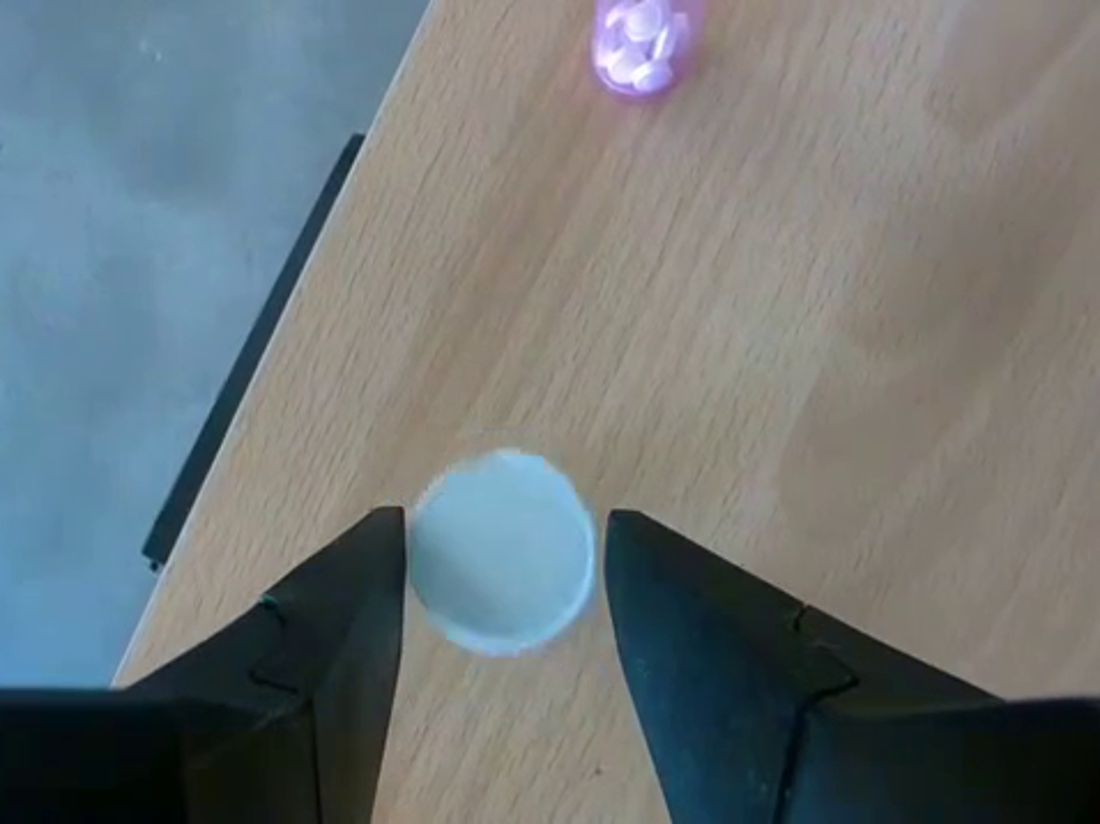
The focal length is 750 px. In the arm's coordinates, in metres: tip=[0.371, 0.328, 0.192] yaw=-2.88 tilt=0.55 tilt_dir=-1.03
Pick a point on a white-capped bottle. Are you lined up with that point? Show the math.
White-capped bottle: pixel (500, 551)
Going straight down, the gripper lands at: (520, 546)
Offset right in the image ≈ -0.001 m
Offset up in the image ≈ -0.001 m
Image right, in the arm's axes = (cos(yaw), sin(yaw)) = (cos(-2.88), sin(-2.88)) = (-0.966, -0.259)
Image up, in the arm's axes = (-sin(yaw), cos(yaw)) = (0.259, -0.966)
Move = offset right × image right + offset up × image up = -0.001 × (-0.966, -0.259) + (-0.001) × (0.259, -0.966) = (0.001, 0.001) m
New position = tip + move = (0.371, 0.328) + (0.001, 0.001) = (0.372, 0.329) m
Distance to move = √(0.001² + 0.001²) = 0.001 m
Lined up (within 0.02 m)? 0.001 < 0.02, so yes
